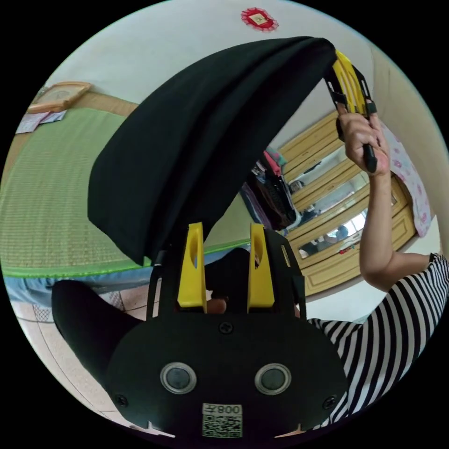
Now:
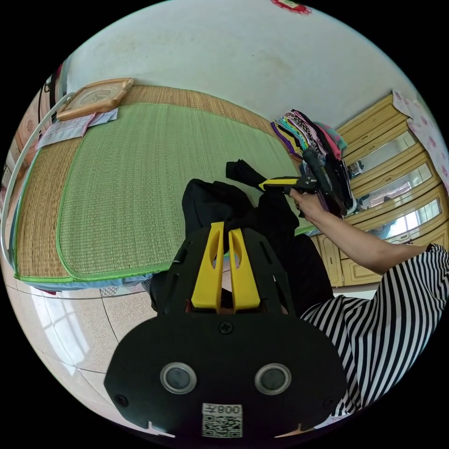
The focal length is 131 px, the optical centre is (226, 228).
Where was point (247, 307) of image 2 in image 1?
on the gripper
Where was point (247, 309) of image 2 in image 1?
on the gripper
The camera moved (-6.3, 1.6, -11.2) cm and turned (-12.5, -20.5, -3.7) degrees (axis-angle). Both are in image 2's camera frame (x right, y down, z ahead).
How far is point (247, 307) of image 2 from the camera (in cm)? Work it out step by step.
In image 1: it moves with the camera, so can't triangulate
Depth: about 6.2 cm
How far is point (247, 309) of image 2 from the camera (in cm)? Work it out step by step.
In image 1: it moves with the camera, so can't triangulate
Depth: about 6.2 cm
